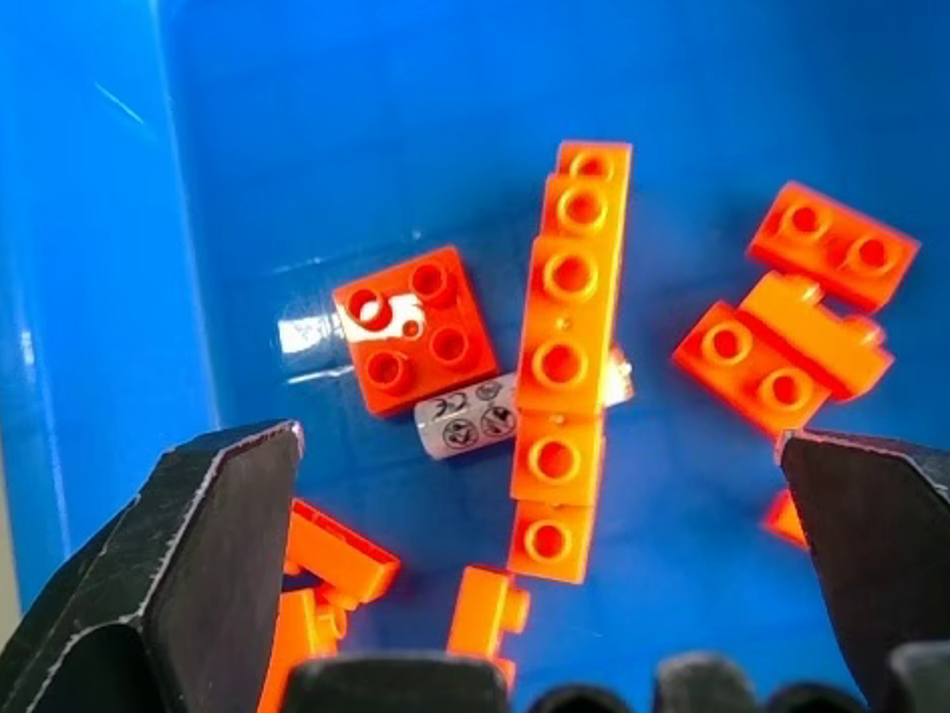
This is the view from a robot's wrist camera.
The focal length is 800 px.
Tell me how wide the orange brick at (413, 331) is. Roughly 1.2 inches.
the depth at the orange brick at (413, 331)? The depth is 7.0 inches.
